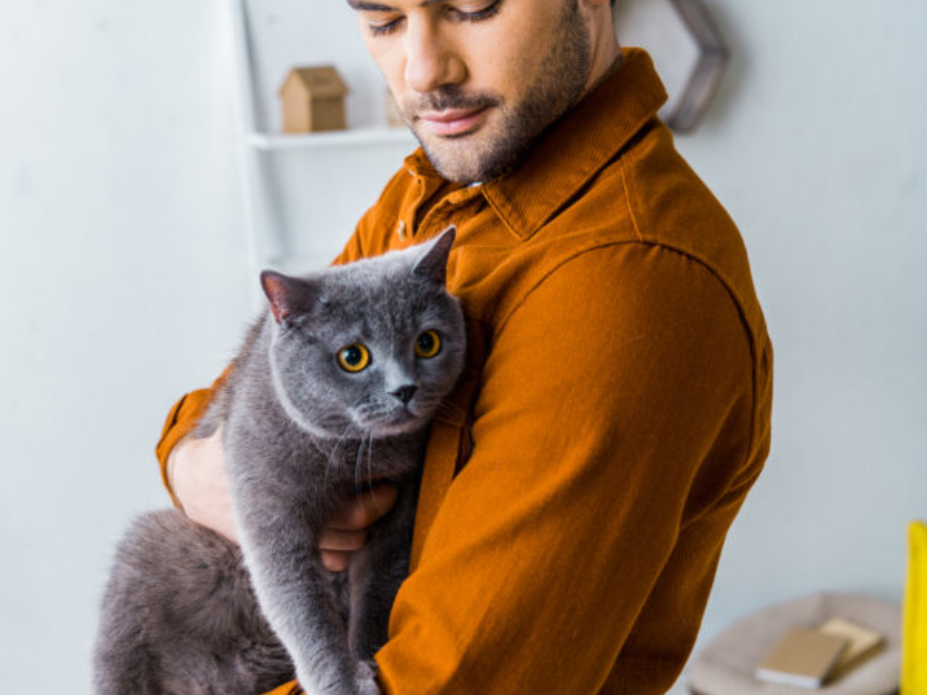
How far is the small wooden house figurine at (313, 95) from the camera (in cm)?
276.6
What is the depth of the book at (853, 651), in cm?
298.6
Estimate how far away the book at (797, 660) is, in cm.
291.8
